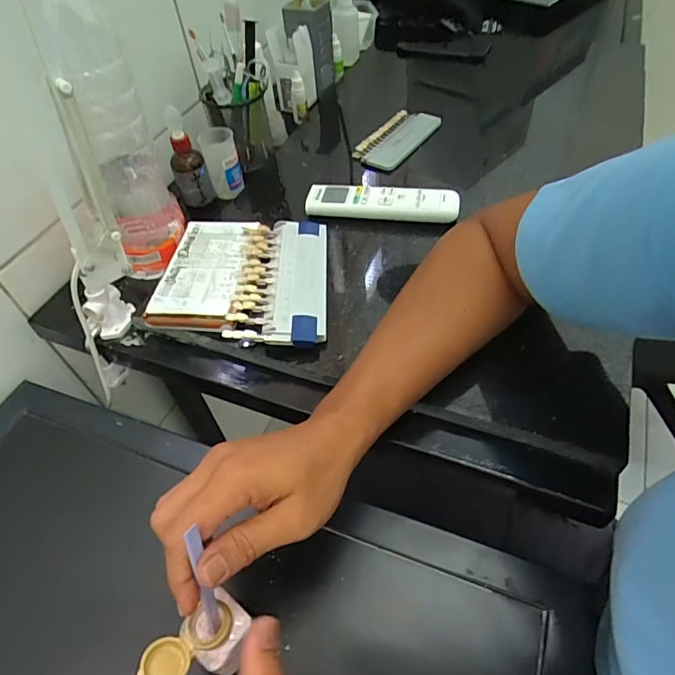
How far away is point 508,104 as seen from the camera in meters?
1.234

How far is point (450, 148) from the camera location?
4.115ft

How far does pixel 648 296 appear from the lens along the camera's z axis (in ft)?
0.919

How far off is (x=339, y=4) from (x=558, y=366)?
75.5 cm

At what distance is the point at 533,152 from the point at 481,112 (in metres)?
0.487

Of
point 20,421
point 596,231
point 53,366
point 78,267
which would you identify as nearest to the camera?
point 596,231

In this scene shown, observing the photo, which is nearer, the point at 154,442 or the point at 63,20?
the point at 63,20

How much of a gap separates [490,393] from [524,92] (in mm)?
1113

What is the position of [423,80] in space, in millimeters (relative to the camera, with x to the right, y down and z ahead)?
(213, -635, 1184)

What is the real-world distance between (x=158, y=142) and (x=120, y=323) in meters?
0.236

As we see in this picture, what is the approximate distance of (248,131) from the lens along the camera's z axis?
0.662 meters

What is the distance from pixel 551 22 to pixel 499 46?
7.17 inches

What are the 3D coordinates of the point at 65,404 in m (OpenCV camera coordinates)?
(-0.294, 0.072, 0.516)

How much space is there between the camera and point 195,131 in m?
0.721

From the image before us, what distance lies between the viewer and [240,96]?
2.002 ft

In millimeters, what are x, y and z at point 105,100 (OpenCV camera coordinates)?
(-206, -210, 424)

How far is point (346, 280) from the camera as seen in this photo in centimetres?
50.4

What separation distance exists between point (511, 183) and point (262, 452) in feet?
5.197

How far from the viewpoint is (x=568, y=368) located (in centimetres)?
42.4

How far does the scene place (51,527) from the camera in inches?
19.11

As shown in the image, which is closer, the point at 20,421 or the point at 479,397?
the point at 479,397

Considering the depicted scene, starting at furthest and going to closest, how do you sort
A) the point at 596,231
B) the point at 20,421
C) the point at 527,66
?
the point at 527,66 → the point at 20,421 → the point at 596,231

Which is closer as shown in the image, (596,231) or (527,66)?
(596,231)
